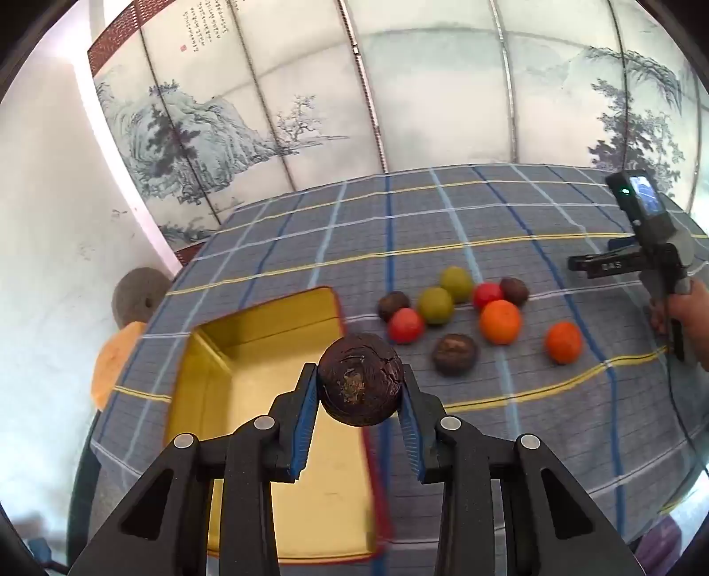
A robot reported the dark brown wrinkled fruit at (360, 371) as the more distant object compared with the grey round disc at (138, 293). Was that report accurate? no
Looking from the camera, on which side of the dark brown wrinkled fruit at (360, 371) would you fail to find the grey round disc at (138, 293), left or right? right
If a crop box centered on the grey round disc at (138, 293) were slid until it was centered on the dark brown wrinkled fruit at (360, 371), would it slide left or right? right
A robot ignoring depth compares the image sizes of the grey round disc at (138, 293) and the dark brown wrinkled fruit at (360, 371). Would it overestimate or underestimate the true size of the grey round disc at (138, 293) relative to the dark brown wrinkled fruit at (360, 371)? underestimate
